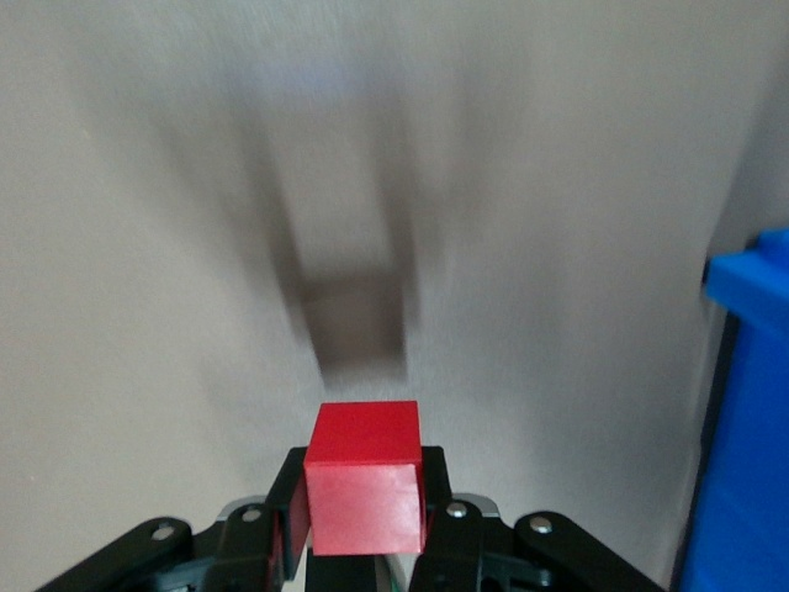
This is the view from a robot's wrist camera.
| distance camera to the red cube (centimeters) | 14 |
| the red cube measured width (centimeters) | 3 |
